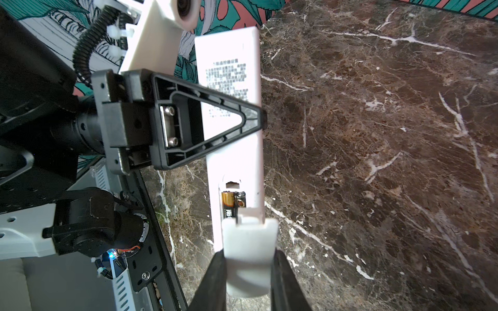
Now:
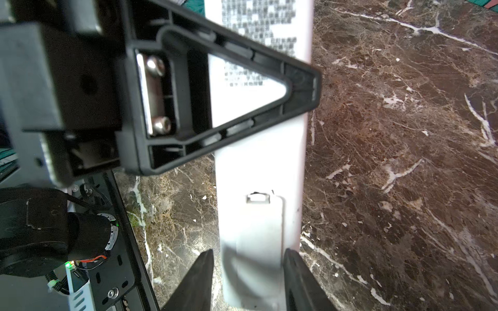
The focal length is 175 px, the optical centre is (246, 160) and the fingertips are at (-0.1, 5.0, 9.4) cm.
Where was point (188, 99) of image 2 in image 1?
[189, 126]
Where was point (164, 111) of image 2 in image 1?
[174, 133]
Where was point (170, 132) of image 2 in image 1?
[177, 145]
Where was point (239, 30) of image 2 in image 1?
[215, 86]
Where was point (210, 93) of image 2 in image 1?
[202, 122]
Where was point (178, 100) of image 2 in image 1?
[182, 127]
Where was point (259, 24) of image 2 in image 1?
[226, 82]
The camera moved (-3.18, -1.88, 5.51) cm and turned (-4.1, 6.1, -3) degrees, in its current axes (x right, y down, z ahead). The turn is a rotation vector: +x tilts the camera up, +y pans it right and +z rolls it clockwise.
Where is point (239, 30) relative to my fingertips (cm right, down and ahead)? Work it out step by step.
Same point in image 1: (215, 86)
Lens distortion: small
With the camera's turn undone = (215, 86) rotated by (4.1, -6.1, 3) degrees = (198, 67)
Shift in x = 198 − 239 = -41 px
Pixels from centre = 198 − 246 = -48 px
Depth = (focal length × move right − pixels from centre × move ahead) / shift = (175 × (-3.18) − (-48) × 5.51) / (-41) = (-556.5 − (-264.48)) / (-41) = -292.02 / (-41) = 7.1 cm
Right of the camera ≈ -0.3 cm
Down from the camera ≈ -5.0 cm
From the fingertips = (right, down, depth) − fingertips = (-0.3, -5.0, 7.1) − (-0.1, 5.0, 9.4) = (-0.2, -10.0, -2.3) cm
Between the fingers? no
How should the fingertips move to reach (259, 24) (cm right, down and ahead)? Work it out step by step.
Same point in image 1: (226, 82)
Lens distortion: small
With the camera's turn undone = (226, 82) rotated by (4.1, -6.1, 3) degrees = (210, 63)
Shift in x = 210 − 259 = -49 px
Pixels from centre = 210 − 246 = -36 px
Depth = (focal length × move right − pixels from centre × move ahead) / shift = (175 × (-3.18) − (-36) × 5.51) / (-49) = (-556.5 − (-198.36)) / (-49) = -358.14 / (-49) = 7.3 cm
Right of the camera ≈ 0.5 cm
Down from the camera ≈ -5.4 cm
From the fingertips = (right, down, depth) − fingertips = (0.5, -5.4, 7.3) − (-0.1, 5.0, 9.4) = (0.6, -10.4, -2.1) cm
Between the fingers? no
